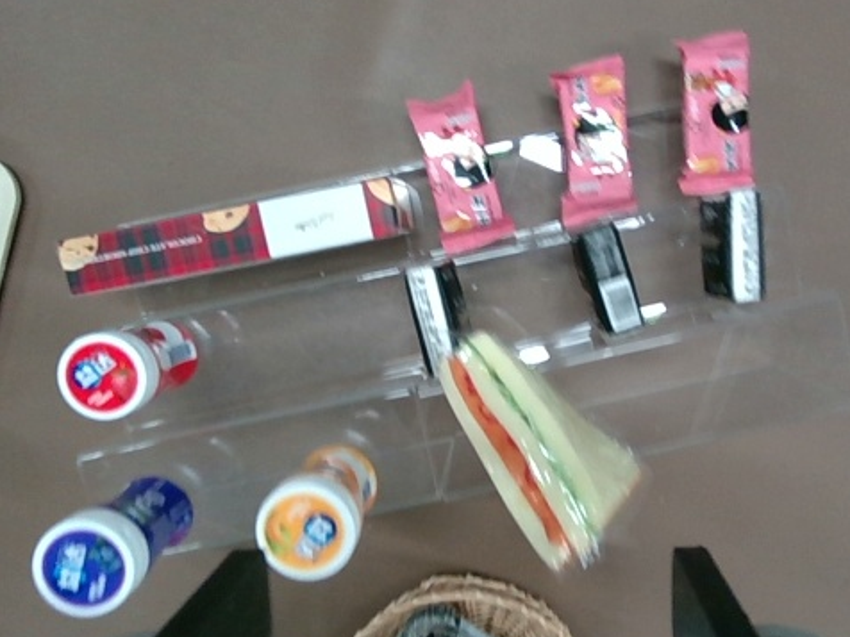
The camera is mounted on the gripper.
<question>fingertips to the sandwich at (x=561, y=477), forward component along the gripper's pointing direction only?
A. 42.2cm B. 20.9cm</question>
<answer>B.</answer>
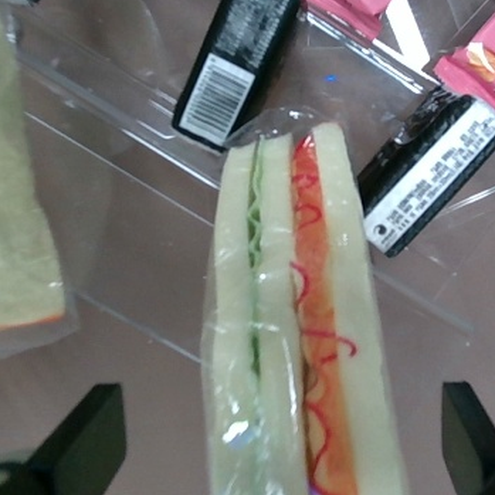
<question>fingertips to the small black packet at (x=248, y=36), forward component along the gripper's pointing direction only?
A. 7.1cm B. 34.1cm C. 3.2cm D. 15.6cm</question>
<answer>A.</answer>
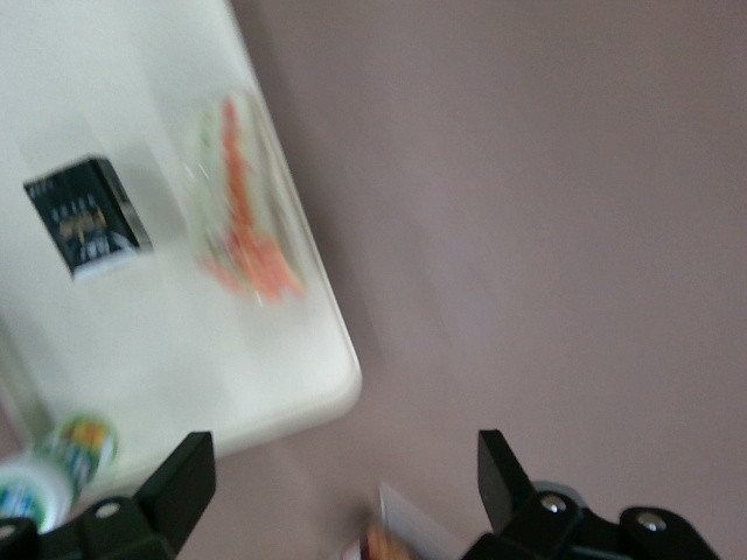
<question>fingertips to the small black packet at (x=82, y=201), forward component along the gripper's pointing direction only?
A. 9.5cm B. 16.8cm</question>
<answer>B.</answer>
